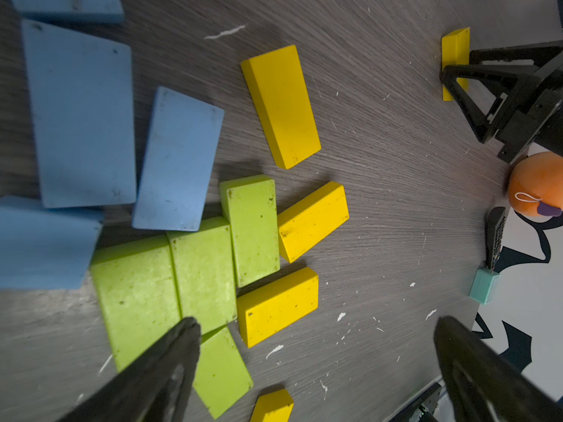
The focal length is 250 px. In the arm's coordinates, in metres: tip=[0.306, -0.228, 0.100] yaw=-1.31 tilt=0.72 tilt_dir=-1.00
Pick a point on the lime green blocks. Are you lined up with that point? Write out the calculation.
Lime green blocks: pixel (202, 270)
Where the gripper would land if it went straight down: (237, 258)
Error right in the picture ≈ -0.021 m
Error up in the picture ≈ 0.000 m
Picture right, in the arm's axes = (cos(yaw), sin(yaw)) = (cos(-1.31), sin(-1.31)) = (0.258, -0.966)
Picture up, in the arm's axes = (-sin(yaw), cos(yaw)) = (0.966, 0.258)
Move = error right * picture right + error up * picture up = -0.021 * (0.258, -0.966) + 0.000 * (0.966, 0.258) = (-0.005, 0.020) m
New position = tip + move = (0.306, -0.228) + (-0.005, 0.020) = (0.301, -0.208) m
Distance to move = sqrt((-0.005)^2 + 0.020^2) = 0.021 m
Lined up (within 0.02 m)? 0.021 >= 0.02, so no
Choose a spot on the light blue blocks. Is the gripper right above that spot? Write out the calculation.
Light blue blocks: pixel (82, 114)
Where the gripper would land if it went straight down: (237, 258)
Error right in the picture ≈ -0.055 m
Error up in the picture ≈ 0.077 m
Picture right, in the arm's axes = (cos(yaw), sin(yaw)) = (cos(-1.31), sin(-1.31)) = (0.258, -0.966)
Picture up, in the arm's axes = (-sin(yaw), cos(yaw)) = (0.966, 0.258)
Move = error right * picture right + error up * picture up = -0.055 * (0.258, -0.966) + 0.077 * (0.966, 0.258) = (0.060, 0.073) m
New position = tip + move = (0.306, -0.228) + (0.060, 0.073) = (0.366, -0.155) m
Distance to move = sqrt(0.060^2 + 0.073^2) = 0.094 m
Lined up (within 0.02 m)? 0.094 >= 0.02, so no
